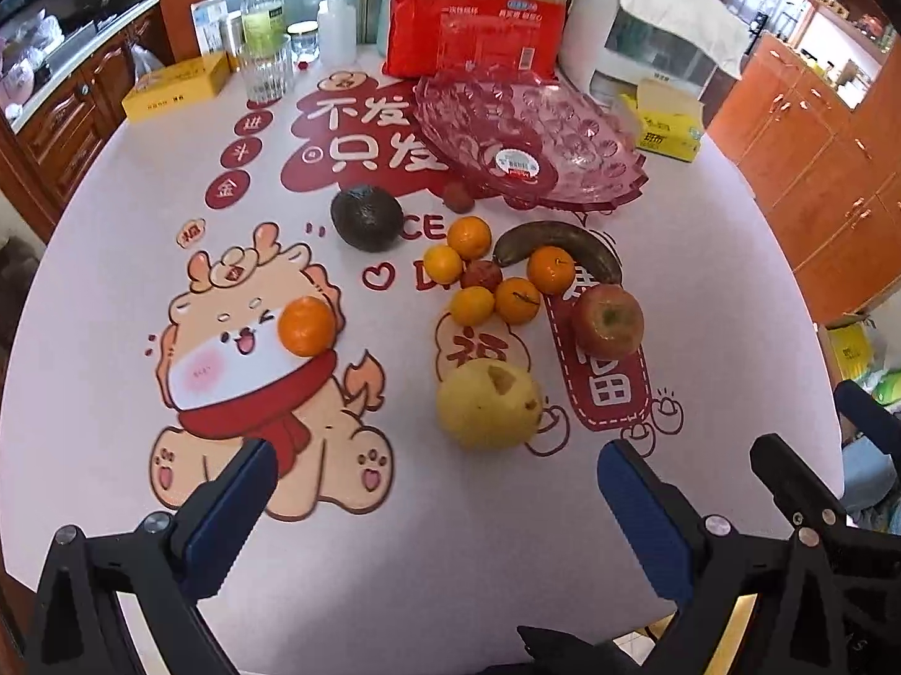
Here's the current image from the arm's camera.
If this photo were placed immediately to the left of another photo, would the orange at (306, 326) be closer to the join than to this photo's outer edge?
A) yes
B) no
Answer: B
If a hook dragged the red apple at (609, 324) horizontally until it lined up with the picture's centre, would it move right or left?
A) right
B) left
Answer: B
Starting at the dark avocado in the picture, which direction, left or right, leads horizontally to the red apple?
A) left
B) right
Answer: B
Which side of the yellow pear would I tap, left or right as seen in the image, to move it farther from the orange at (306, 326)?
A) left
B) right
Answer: A
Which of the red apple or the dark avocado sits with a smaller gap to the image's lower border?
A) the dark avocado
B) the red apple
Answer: B
